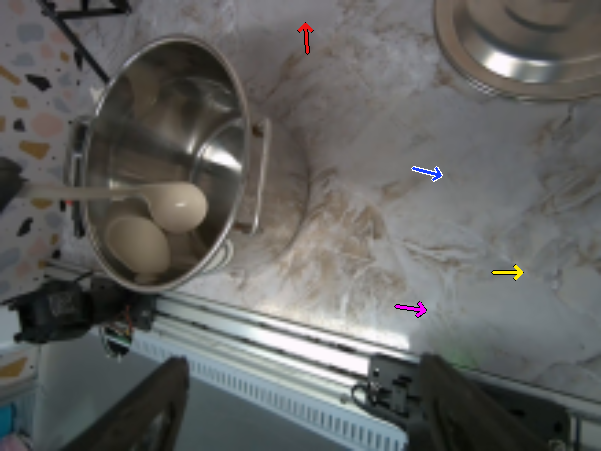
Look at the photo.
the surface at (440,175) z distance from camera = 31.2 centimetres.
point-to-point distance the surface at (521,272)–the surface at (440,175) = 13.4 centimetres.
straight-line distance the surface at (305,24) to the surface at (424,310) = 43.4 centimetres.
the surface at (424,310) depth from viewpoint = 31.2 centimetres.
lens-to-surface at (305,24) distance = 40.0 centimetres.
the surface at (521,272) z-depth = 27.4 centimetres.
